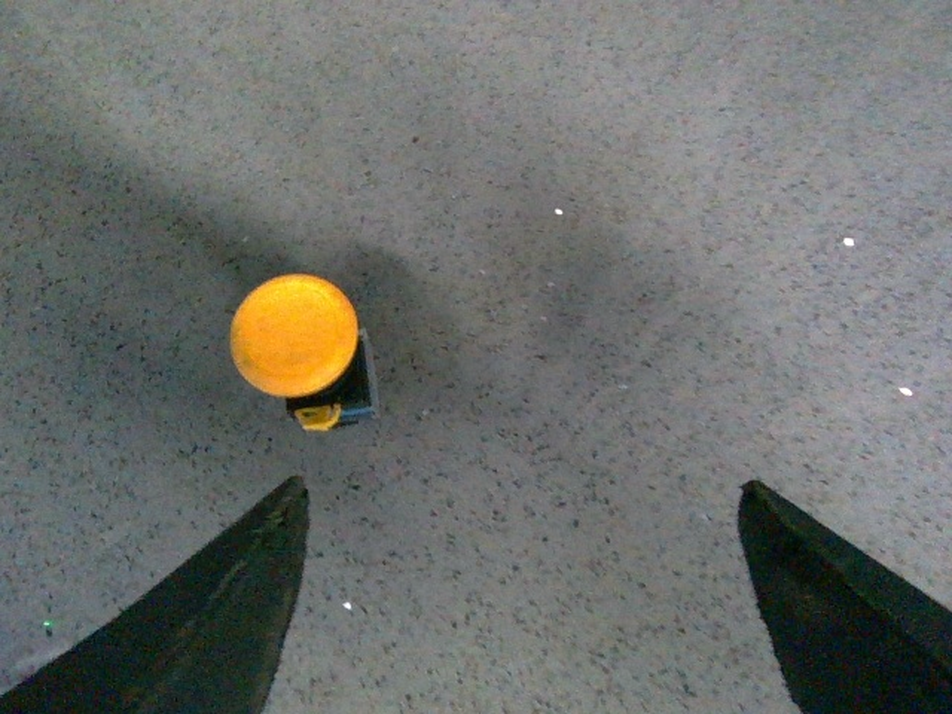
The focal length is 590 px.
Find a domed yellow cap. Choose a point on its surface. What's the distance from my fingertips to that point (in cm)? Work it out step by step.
Where the fingertips would meet: pixel (523, 497), depth: about 10.0 cm
Domed yellow cap: pixel (295, 323), depth: about 16.4 cm
Ahead = object depth - fingertip depth = 16.4 - 10.0 = 6.4 cm
Right of the fingertips: about -5.8 cm
Down from the fingertips: about -3.4 cm
Distance = sqrt(ahead^2 + right^2 + down^2) = sqrt(6.4^2 + (-5.8)^2 + (-3.4)^2) = 9.3 cm
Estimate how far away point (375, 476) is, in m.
0.224
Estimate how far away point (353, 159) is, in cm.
26.2
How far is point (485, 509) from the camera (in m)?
0.221
